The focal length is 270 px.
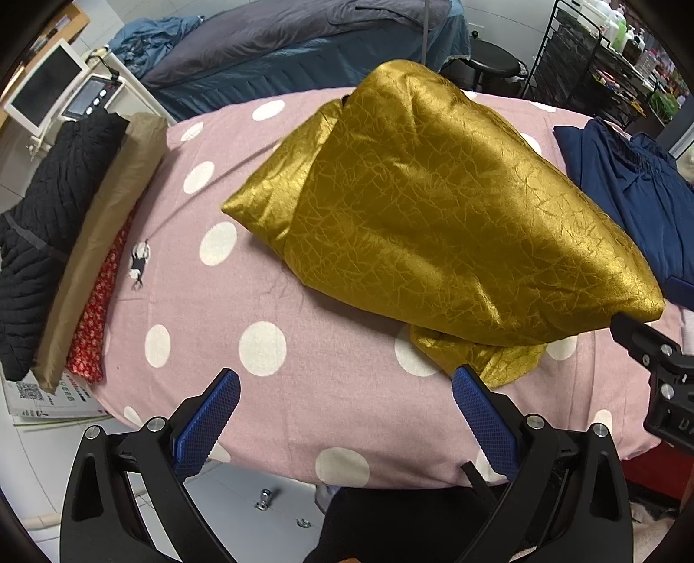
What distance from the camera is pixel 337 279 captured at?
271 mm

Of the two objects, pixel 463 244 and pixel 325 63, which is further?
pixel 325 63

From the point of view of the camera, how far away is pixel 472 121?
16.0 centimetres

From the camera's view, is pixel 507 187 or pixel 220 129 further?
pixel 220 129

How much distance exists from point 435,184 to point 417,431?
0.281 m

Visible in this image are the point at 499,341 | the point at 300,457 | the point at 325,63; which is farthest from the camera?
the point at 325,63

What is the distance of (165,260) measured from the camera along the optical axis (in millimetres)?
414

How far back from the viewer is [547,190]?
0.140 metres

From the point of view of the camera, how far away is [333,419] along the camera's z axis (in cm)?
31.4

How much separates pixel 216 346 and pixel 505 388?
1.351 ft

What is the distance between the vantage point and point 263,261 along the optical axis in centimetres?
37.9

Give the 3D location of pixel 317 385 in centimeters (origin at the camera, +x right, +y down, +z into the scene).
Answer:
(-3.7, 12.2, 32.8)

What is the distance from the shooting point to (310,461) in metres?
0.303

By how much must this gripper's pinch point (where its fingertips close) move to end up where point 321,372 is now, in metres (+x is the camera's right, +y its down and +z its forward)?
(-0.032, 0.071, 0.201)

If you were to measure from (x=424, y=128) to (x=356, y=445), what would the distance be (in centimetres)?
35.4

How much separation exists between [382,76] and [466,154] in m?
0.115

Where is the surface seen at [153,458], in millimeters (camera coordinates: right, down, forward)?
(-57, 49, 51)

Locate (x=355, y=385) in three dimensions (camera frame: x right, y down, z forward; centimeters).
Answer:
(1.1, 11.9, 32.1)

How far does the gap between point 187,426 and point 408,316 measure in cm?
21.5

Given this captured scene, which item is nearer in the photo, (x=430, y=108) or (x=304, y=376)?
(x=430, y=108)

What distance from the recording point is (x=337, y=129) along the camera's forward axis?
22.9 cm

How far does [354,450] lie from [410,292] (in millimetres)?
218

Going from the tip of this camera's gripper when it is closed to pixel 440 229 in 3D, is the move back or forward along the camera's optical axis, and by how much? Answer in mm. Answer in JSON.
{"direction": "forward", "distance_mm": 67}

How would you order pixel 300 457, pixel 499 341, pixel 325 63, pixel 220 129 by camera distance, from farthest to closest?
pixel 325 63 > pixel 220 129 > pixel 300 457 > pixel 499 341

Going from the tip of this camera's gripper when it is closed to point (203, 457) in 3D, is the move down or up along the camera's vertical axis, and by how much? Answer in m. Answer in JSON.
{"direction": "down", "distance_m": 0.027}

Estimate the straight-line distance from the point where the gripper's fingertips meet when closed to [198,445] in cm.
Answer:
8.1

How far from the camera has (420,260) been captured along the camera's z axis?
8.76 inches
